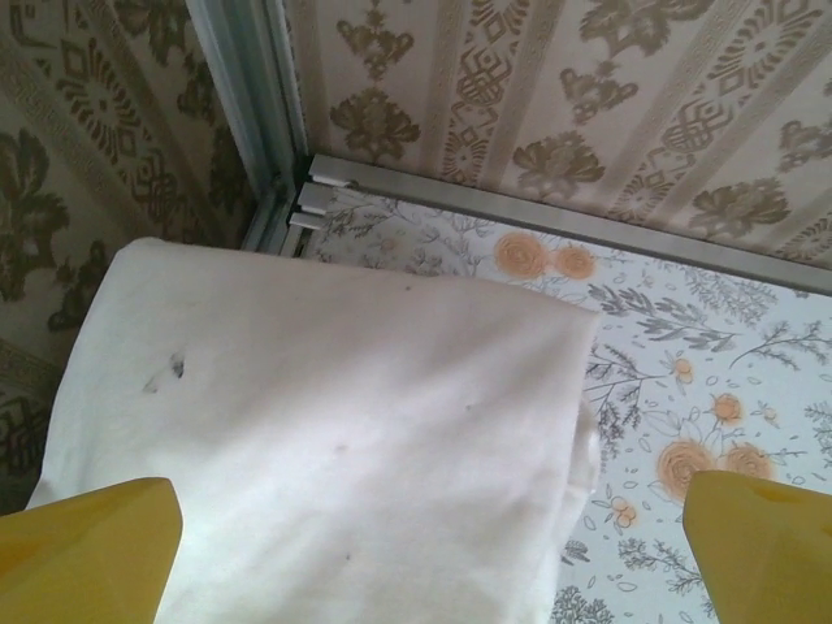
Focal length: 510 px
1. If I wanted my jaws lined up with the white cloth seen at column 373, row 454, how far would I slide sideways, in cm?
Probably 1.8 centimeters to the left.
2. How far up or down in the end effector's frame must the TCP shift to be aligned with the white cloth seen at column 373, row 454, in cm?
Move the gripper 4.7 centimeters down.
